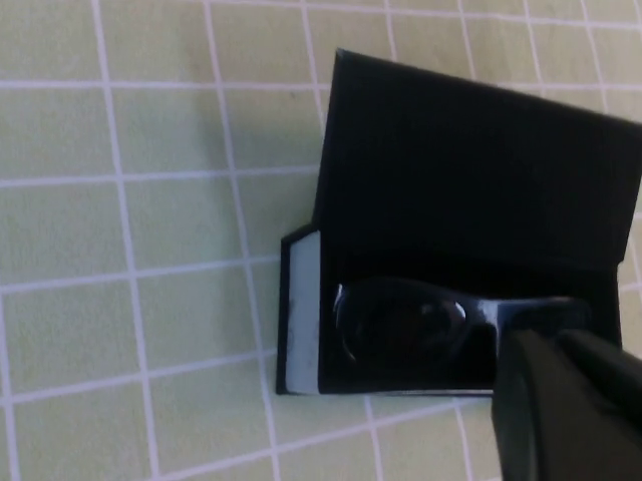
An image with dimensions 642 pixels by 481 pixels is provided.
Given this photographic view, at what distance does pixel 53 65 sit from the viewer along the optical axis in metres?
0.277

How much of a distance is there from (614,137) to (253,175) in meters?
0.168

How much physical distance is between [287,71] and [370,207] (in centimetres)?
10.7

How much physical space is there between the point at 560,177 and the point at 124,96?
20.3 cm

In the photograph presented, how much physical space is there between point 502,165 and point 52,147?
7.80 inches

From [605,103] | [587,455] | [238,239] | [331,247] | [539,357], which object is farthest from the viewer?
[605,103]

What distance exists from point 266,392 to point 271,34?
7.21 inches

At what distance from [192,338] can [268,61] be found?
0.147 metres

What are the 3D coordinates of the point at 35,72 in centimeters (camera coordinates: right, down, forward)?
(-12.6, -7.9, 27.4)

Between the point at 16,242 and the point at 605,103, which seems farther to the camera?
the point at 605,103

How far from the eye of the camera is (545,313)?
28.4 centimetres

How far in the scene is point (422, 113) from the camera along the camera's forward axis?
0.828ft

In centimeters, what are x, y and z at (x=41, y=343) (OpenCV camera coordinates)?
(-11.4, 3.9, 25.4)

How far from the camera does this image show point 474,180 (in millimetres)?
265

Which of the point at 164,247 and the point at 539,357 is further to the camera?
the point at 164,247

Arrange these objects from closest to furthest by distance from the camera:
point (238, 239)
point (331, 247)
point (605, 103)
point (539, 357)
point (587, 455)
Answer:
point (587, 455) → point (539, 357) → point (331, 247) → point (238, 239) → point (605, 103)

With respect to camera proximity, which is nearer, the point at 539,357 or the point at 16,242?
the point at 539,357

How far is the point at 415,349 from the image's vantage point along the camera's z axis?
0.867 feet

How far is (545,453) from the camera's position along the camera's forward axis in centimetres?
7.3

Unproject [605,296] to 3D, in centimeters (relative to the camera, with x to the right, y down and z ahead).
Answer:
(13.5, 2.2, 28.6)

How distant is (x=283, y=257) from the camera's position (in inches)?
11.50

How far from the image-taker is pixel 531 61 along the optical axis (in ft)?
1.237

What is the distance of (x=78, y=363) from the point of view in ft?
0.845
